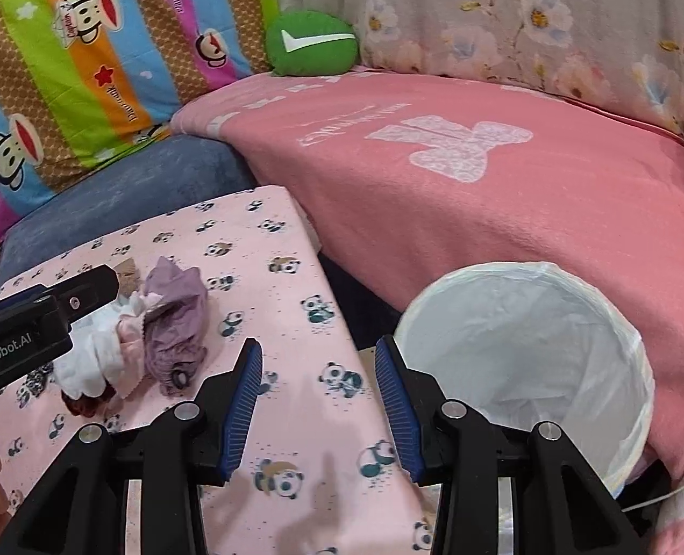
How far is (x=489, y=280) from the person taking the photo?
31.1 cm

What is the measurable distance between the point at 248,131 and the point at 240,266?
429 mm

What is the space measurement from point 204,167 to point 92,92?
484mm

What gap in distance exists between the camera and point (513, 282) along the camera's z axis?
31.1 centimetres

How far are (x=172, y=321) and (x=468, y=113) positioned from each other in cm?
62.9

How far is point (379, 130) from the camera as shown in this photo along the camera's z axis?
52.5 centimetres

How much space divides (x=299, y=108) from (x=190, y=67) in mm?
528

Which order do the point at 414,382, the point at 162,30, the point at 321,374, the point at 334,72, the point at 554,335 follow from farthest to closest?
the point at 334,72 → the point at 162,30 → the point at 554,335 → the point at 321,374 → the point at 414,382

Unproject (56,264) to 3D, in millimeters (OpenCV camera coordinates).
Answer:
(-509, -19, 436)

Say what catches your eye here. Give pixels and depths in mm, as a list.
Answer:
- pink blanket (504, 229): 331 mm
- counter (294, 525): 172 mm
- white-lined bin (526, 364): 361 mm

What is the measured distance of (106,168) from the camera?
32.08 inches

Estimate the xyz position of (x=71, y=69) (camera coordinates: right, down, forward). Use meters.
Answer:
(-0.749, -0.587, 0.559)

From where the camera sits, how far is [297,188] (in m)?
0.593

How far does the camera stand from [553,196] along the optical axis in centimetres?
34.6

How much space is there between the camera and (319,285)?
0.337 meters

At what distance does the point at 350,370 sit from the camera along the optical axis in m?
0.260

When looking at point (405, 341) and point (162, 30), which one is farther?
point (162, 30)

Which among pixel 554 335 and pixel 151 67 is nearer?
pixel 554 335
